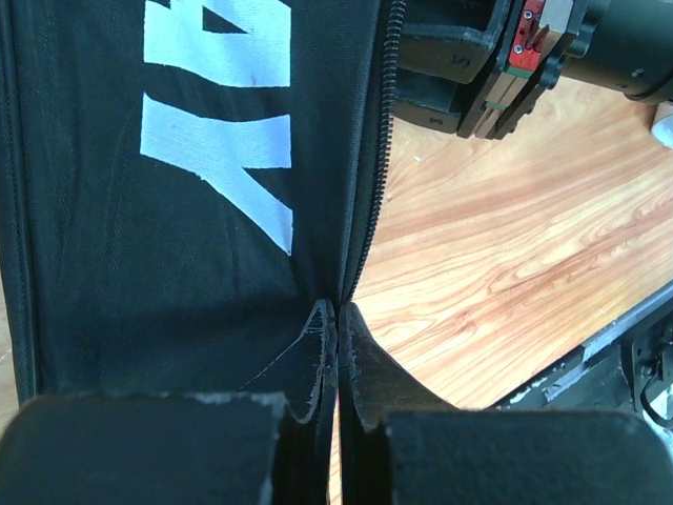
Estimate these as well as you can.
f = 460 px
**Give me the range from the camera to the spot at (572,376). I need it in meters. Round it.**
0.33 meters

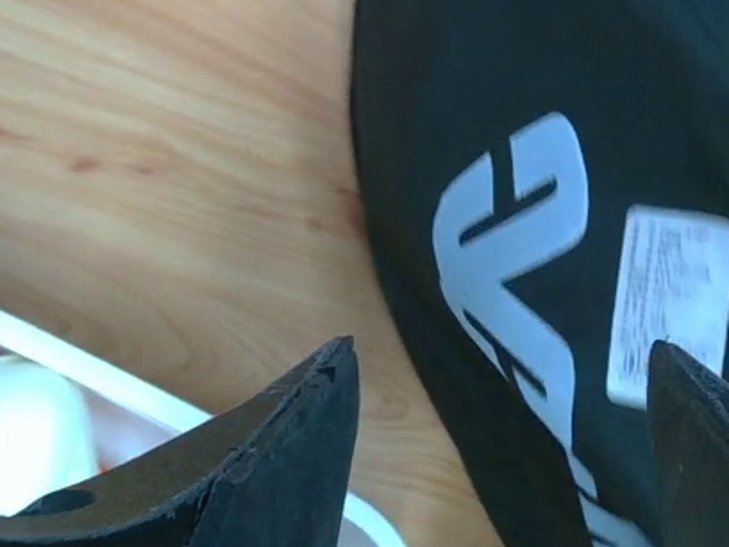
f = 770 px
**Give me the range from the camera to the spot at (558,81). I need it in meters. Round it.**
0.23 meters

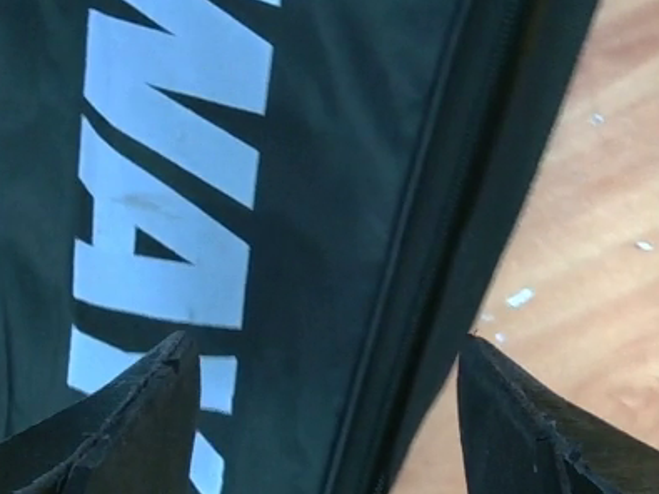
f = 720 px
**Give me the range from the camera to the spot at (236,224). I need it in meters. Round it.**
0.19 meters

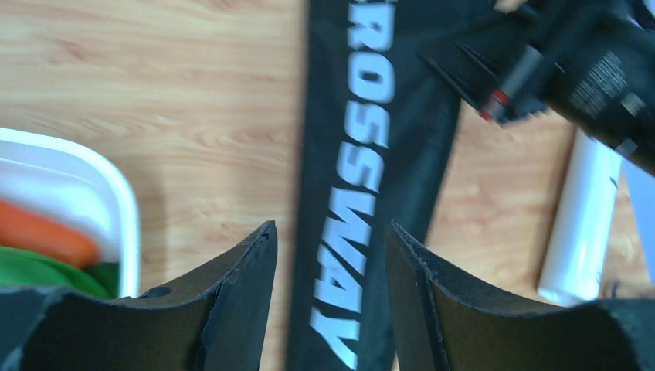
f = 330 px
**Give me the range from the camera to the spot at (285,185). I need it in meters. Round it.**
0.37 meters

